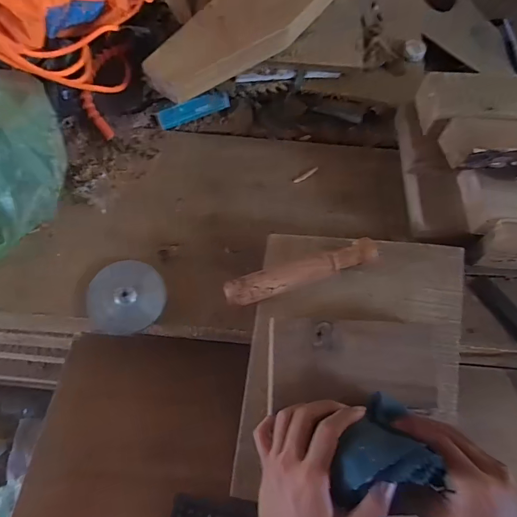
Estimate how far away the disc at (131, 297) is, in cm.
46.8
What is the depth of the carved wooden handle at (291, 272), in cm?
43.6
